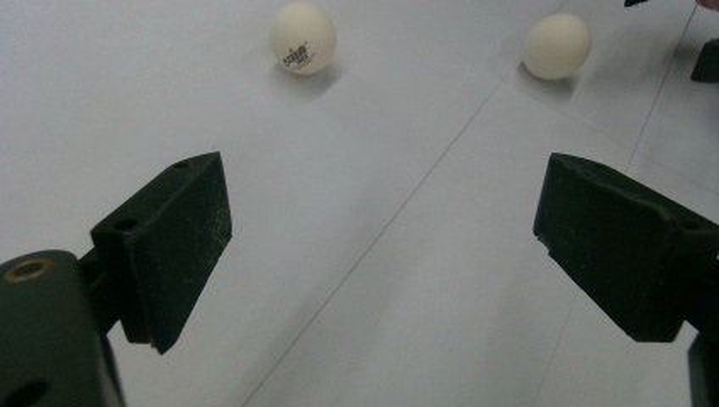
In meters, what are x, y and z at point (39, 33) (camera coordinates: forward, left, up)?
(0.223, 0.195, 0.104)

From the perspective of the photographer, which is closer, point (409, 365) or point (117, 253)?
point (117, 253)

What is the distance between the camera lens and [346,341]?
0.499 ft

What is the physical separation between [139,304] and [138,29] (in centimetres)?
23.4

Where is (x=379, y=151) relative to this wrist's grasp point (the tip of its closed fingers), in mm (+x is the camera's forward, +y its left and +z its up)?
(98, -6, 24)

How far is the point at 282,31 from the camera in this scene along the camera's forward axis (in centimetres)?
20.1

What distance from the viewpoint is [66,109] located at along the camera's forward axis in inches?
7.73

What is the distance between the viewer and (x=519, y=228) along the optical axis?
0.19 meters

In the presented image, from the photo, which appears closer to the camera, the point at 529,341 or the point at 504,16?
the point at 529,341

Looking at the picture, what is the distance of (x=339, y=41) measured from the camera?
9.88 inches

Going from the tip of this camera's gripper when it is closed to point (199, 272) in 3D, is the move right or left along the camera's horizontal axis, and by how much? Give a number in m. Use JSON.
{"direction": "left", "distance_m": 0.042}

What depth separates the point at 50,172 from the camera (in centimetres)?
17.6

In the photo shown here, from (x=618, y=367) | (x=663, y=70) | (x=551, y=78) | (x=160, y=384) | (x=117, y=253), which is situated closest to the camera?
(x=117, y=253)

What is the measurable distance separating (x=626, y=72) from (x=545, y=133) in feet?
0.35

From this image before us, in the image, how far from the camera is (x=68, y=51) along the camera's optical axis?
0.22 metres

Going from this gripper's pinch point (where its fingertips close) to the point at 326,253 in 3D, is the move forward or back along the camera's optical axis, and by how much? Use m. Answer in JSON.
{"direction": "forward", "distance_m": 0.063}

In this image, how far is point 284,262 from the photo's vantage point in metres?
0.17

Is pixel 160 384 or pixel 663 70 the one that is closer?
pixel 160 384

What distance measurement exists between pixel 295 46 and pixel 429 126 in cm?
8.9

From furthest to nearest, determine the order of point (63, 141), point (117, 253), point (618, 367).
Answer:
point (63, 141) → point (618, 367) → point (117, 253)

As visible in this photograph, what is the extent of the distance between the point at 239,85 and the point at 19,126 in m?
0.11

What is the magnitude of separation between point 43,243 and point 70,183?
0.03 m

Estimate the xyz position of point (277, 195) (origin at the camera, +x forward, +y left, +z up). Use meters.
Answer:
(0.184, 0.041, 0.004)

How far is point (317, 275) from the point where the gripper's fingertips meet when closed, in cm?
7.2

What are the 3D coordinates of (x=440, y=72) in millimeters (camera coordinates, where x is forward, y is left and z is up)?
(246, -54, 88)

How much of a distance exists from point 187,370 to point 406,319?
0.09 meters

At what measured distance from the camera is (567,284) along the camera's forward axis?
17.7cm
